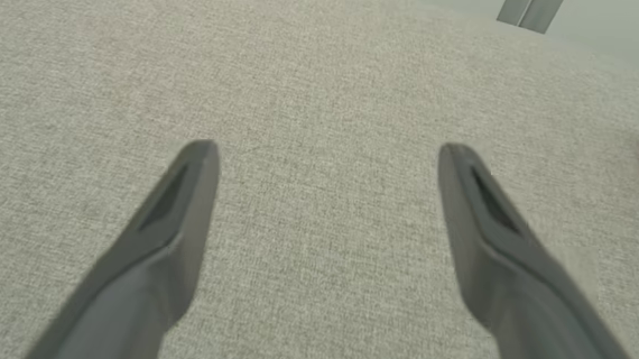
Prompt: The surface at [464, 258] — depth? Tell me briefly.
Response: It's roughly 3.5 in from the lens.

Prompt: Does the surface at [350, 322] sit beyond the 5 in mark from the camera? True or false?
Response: True

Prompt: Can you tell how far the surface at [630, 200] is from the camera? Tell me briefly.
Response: The camera is 11.7 in from the surface at [630, 200].

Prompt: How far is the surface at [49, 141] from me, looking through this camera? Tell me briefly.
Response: The camera is 9.3 in from the surface at [49, 141].

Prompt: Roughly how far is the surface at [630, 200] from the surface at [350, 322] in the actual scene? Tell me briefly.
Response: That's roughly 7.2 in.

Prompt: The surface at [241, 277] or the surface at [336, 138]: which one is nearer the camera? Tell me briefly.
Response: The nearer one is the surface at [241, 277].

